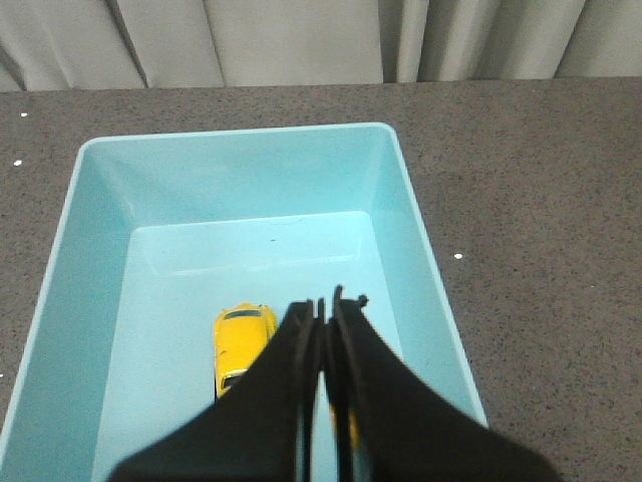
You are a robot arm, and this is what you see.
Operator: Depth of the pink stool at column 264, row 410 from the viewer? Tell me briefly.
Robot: No pink stool in view, so I can't say.
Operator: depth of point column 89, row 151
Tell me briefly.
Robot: Around 371 millimeters.
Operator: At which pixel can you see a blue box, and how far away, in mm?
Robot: column 100, row 302, 357 millimeters
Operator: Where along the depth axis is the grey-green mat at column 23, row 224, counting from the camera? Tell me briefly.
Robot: I don't see a grey-green mat.
